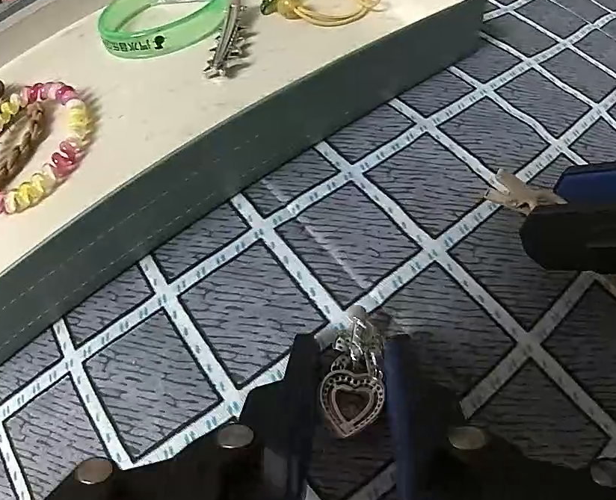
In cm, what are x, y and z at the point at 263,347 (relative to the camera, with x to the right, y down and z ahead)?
(-1.3, 2.9, 13.4)

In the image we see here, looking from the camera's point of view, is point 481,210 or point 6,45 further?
point 6,45

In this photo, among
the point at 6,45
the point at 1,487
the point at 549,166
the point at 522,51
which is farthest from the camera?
the point at 6,45

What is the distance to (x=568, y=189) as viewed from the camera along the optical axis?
0.127 meters

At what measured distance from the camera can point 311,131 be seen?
0.548 feet

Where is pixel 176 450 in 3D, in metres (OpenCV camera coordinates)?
(-0.039, 0.057, 0.119)

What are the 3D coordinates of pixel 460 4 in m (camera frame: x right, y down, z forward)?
(0.063, -0.104, 0.167)

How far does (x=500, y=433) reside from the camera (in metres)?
0.114

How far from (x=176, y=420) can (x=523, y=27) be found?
0.254 m

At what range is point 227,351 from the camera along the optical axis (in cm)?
13.4

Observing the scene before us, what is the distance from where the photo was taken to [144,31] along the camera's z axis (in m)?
0.200

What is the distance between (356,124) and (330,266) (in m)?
0.066

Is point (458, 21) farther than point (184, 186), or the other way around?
point (458, 21)

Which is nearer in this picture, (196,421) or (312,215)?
(196,421)

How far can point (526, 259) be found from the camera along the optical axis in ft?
0.467

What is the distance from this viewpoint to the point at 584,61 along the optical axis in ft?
0.654

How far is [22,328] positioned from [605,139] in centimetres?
24.2

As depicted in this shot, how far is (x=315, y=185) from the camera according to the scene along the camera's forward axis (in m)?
0.165

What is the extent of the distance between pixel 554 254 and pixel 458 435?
0.206 ft

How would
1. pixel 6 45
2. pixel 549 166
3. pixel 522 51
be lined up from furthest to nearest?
pixel 6 45 > pixel 522 51 > pixel 549 166

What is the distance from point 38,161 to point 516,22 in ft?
0.848

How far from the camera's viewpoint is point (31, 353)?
137mm

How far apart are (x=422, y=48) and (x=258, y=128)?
8.1 cm
